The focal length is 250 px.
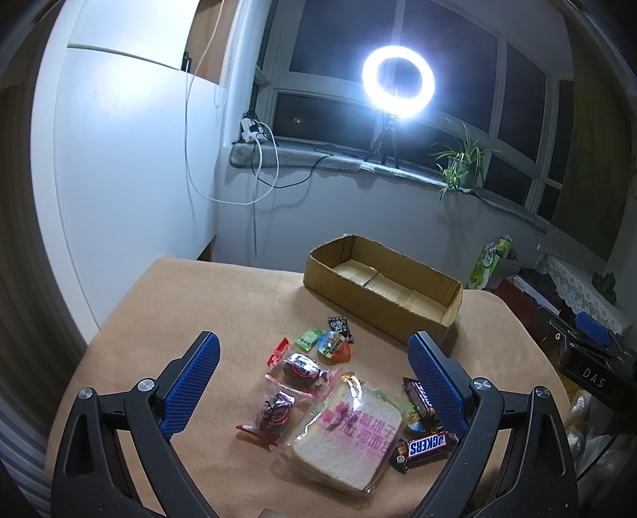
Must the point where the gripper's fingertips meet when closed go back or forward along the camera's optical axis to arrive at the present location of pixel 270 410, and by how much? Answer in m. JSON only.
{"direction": "forward", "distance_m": 0.067}

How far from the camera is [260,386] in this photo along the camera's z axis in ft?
0.823

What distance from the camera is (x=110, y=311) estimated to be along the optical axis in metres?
0.282

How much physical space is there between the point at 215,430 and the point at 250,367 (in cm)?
9.3

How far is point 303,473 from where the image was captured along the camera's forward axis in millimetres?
154

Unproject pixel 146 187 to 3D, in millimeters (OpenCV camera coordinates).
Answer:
(-306, -140, 356)

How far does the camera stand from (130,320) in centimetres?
28.0

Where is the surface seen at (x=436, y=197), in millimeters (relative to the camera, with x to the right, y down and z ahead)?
(447, -244, 794)

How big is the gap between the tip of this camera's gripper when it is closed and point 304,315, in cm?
24.5

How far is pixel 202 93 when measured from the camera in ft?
1.499

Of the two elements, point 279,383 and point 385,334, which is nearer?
point 279,383

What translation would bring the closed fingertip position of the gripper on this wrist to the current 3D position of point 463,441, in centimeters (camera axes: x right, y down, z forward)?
(4.0, 1.2, -8.8)

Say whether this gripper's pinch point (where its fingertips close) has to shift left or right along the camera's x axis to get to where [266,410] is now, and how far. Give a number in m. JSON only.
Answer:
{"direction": "left", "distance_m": 0.044}

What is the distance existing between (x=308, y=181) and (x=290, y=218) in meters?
0.142

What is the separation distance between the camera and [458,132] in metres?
1.295

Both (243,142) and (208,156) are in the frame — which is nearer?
(208,156)

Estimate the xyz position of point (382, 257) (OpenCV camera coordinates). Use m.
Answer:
(0.144, -0.015, 0.498)

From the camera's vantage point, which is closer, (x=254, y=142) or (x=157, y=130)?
(x=157, y=130)

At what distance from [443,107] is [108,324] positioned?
190.5cm

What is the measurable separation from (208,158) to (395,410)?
736 mm

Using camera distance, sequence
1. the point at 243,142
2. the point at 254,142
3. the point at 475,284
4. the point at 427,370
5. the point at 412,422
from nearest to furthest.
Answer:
the point at 427,370 < the point at 412,422 < the point at 254,142 < the point at 243,142 < the point at 475,284

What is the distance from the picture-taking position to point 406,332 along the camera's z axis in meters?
0.330

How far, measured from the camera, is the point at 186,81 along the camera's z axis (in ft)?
1.185

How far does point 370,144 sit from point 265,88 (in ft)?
2.453

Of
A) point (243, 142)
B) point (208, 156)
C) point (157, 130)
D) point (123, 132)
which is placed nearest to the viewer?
point (123, 132)

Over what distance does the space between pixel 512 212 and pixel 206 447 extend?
1249 mm

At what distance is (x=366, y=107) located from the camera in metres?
1.283
